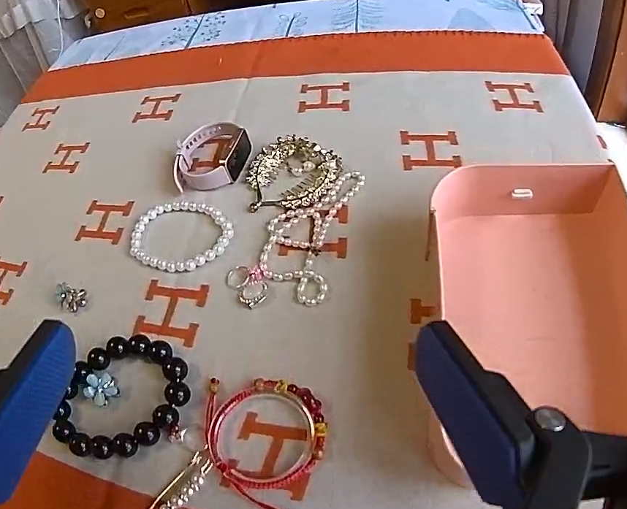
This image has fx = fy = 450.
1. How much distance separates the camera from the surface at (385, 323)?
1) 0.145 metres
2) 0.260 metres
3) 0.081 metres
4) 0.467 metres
2)
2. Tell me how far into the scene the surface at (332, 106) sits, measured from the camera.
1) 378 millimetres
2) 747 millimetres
1)
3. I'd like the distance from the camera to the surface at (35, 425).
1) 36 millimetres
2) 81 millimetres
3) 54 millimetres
2)
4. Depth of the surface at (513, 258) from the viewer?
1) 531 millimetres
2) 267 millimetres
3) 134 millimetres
2)
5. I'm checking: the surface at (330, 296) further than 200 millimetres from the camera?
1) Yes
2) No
1)
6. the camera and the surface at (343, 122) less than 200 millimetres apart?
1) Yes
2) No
2)
